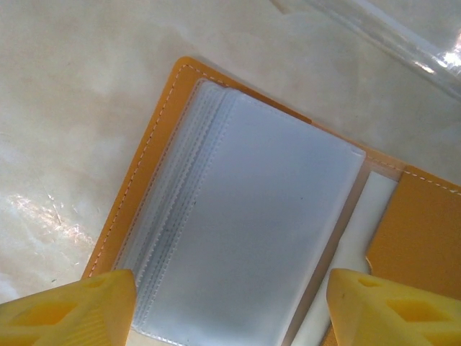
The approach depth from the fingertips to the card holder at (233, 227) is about 2.1 cm.
